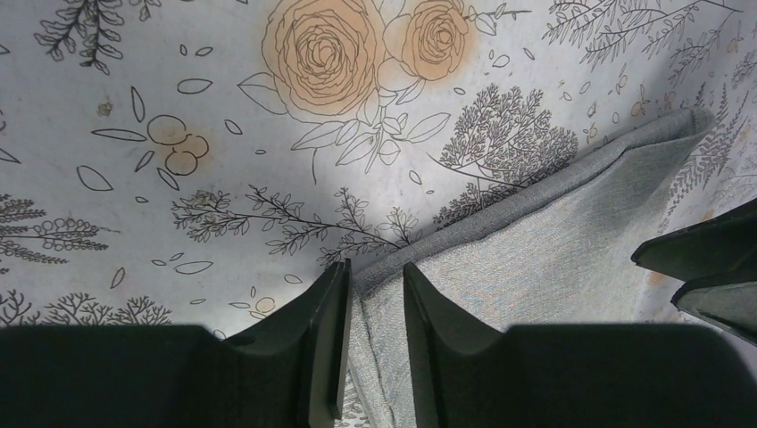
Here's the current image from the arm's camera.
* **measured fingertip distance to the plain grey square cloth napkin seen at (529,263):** 11.2 cm
